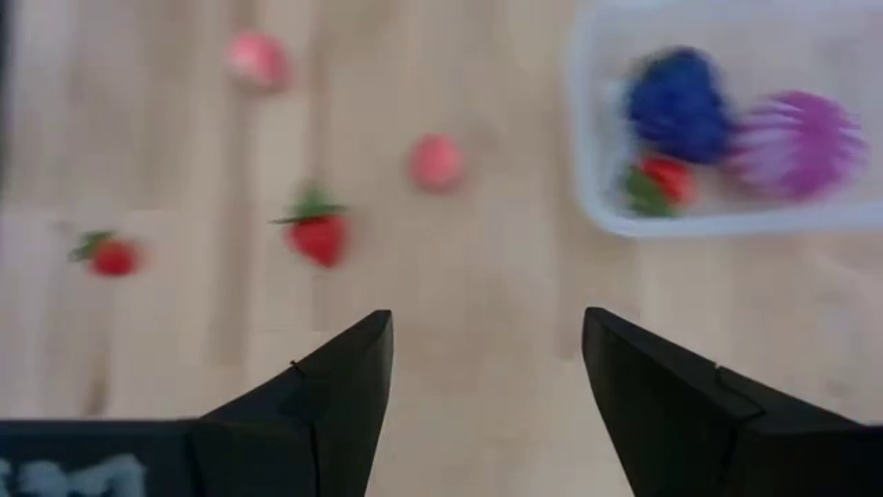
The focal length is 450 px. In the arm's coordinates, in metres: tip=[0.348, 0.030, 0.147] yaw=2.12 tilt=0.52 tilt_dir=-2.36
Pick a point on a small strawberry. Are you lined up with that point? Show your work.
Small strawberry: at (318, 222)
Where the gripper would land: (496, 319)
Offset right in the picture ≈ -0.098 m
Offset up in the picture ≈ 0.054 m
Picture right, in the arm's axes = (cos(yaw), sin(yaw)) = (cos(2.12), sin(2.12)) = (-0.522, 0.853)
Picture up, in the arm's axes = (-sin(yaw), cos(yaw)) = (-0.853, -0.522)
Move = offset right × picture right + offset up × picture up = -0.098 × (-0.522, 0.853) + 0.054 × (-0.853, -0.522) = (0.005, -0.112) m
Goal = tip + move = (0.348, 0.030) + (0.005, -0.112) = (0.353, -0.082) m
Distance to move = √(0.005² + (-0.112)²) = 0.112 m
Lined up (within 0.02 m)? 0.112 ≥ 0.02, so no
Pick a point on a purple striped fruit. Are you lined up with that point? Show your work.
Purple striped fruit: at (798, 140)
Where the gripper would land: (496, 319)
Offset right in the picture ≈ 0.149 m
Offset up in the picture ≈ 0.087 m
Picture right, in the arm's axes = (cos(yaw), sin(yaw)) = (cos(2.12), sin(2.12)) = (-0.522, 0.853)
Picture up, in the arm's axes = (-sin(yaw), cos(yaw)) = (-0.853, -0.522)
Move = offset right × picture right + offset up × picture up = 0.149 × (-0.522, 0.853) + 0.087 × (-0.853, -0.522) = (-0.152, 0.082) m
Goal = tip + move = (0.348, 0.030) + (-0.152, 0.082) = (0.196, 0.112) m
Distance to move = √((-0.152)² + 0.082²) = 0.173 m
Lined up (within 0.02 m)? 0.173 ≥ 0.02, so no
